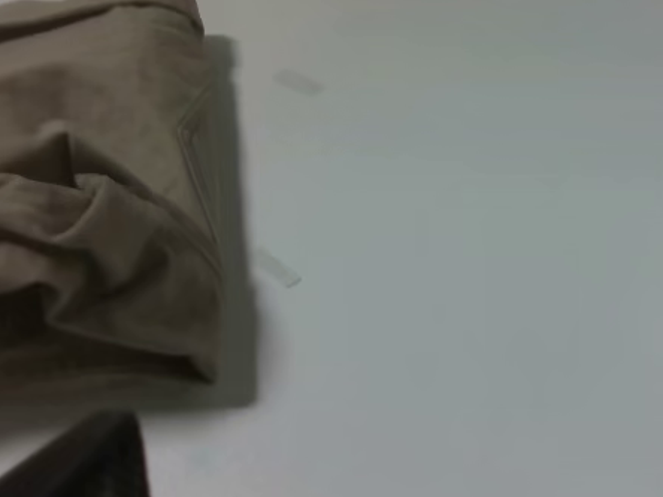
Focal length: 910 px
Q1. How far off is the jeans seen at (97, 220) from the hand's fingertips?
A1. 291 mm

